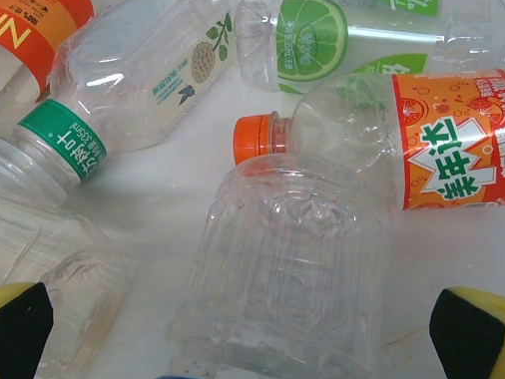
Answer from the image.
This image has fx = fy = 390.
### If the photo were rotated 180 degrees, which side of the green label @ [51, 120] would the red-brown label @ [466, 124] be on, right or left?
Left.

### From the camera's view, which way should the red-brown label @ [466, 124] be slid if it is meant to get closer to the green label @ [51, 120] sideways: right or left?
Left.

